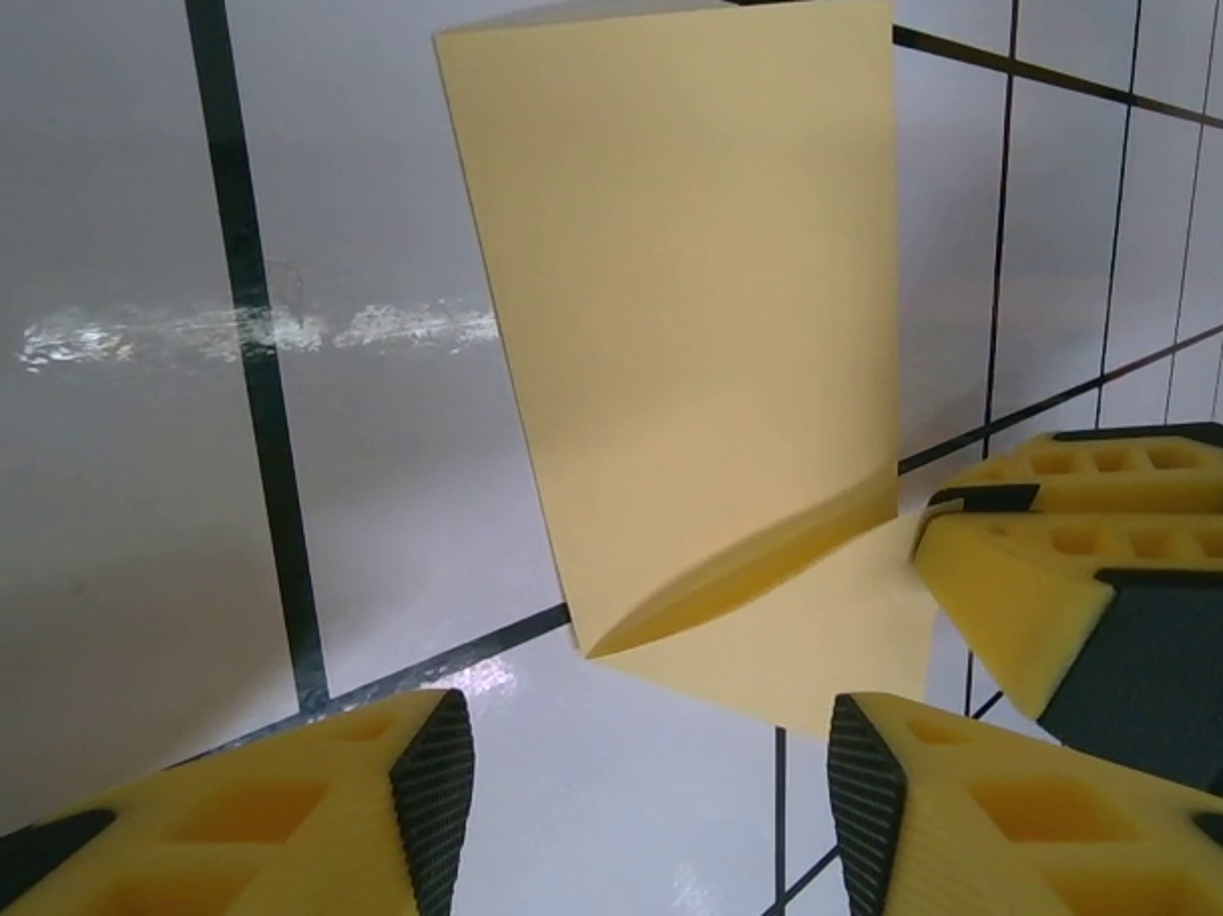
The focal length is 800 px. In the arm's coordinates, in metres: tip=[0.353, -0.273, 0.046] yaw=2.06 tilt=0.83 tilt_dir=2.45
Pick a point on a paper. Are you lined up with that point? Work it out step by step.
Paper: pixel (679, 173)
Where the gripper would land, going straight down: (477, 635)
Offset right in the image ≈ 0.041 m
Offset up in the image ≈ 0.071 m
Image right, in the arm's axes = (cos(yaw), sin(yaw)) = (cos(2.06), sin(2.06)) = (-0.470, 0.883)
Image up, in the arm's axes = (-sin(yaw), cos(yaw)) = (-0.883, -0.470)
Move = offset right × image right + offset up × image up = 0.041 × (-0.470, 0.883) + 0.071 × (-0.883, -0.470) = (-0.082, 0.003) m
New position = tip + move = (0.353, -0.273) + (-0.082, 0.003) = (0.271, -0.270) m
Length of the move = √((-0.082)² + 0.003²) = 0.082 m
Lined up (within 0.02 m)? 0.082 ≥ 0.02, so no
